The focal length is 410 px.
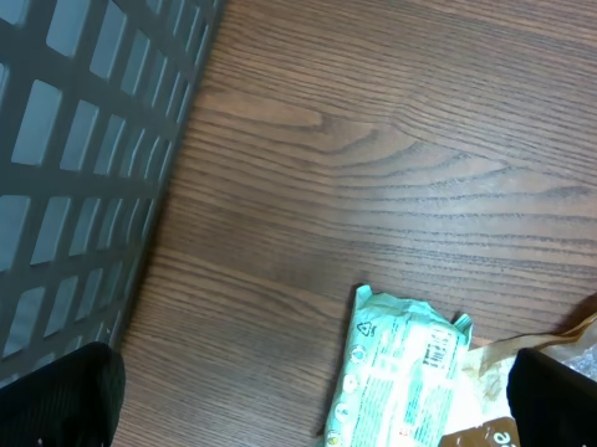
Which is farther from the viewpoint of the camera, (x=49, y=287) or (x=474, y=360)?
(x=474, y=360)

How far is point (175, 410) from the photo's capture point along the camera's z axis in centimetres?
29.6

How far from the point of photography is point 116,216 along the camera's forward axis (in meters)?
0.214

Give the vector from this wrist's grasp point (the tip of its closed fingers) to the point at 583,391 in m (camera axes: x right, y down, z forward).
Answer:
(0.049, -0.004, -0.025)

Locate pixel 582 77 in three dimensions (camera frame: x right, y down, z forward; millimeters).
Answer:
(191, -98, 263)

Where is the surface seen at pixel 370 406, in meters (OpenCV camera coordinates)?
(0.046, 0.118, 0.257)

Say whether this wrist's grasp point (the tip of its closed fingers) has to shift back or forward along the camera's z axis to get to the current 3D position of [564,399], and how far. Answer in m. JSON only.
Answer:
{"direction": "back", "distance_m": 0.021}

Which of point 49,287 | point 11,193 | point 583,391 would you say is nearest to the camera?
point 583,391

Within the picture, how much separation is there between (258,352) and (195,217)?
0.106 m

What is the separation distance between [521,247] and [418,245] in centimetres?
7.0

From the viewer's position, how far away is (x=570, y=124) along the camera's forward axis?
26.4 cm

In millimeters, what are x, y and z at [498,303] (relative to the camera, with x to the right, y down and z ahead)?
(137, 55, 272)

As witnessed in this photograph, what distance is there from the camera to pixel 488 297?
27.2cm

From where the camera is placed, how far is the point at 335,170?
0.281 m

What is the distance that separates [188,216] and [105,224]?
0.091 metres

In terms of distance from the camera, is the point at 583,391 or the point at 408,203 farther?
the point at 408,203

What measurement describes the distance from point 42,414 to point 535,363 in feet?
0.318

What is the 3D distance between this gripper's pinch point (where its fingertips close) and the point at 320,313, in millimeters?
191

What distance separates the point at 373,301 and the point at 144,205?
16.0 centimetres

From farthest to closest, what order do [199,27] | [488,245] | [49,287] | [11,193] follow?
[488,245] > [199,27] > [49,287] > [11,193]

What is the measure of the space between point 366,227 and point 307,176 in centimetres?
5.4

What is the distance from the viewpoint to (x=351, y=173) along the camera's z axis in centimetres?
28.0

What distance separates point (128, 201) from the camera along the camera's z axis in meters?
0.227

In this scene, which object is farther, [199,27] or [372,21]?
[372,21]

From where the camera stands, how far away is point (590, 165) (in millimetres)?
264

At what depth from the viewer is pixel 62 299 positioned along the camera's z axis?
183 mm

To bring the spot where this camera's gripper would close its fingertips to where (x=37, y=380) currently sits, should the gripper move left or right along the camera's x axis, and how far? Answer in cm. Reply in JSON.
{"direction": "left", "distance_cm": 4.9}
